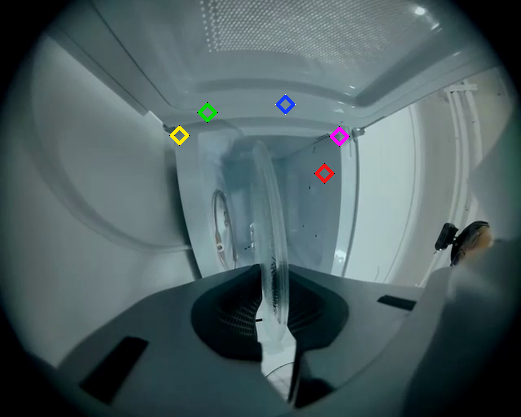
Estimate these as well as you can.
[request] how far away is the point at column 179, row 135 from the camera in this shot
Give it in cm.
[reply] 11.3
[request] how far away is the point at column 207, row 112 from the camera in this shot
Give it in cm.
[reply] 9.9
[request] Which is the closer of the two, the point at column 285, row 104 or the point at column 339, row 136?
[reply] point at column 285, row 104
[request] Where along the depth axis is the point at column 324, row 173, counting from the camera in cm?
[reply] 17.6
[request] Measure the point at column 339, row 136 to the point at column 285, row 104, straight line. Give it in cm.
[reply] 8.6
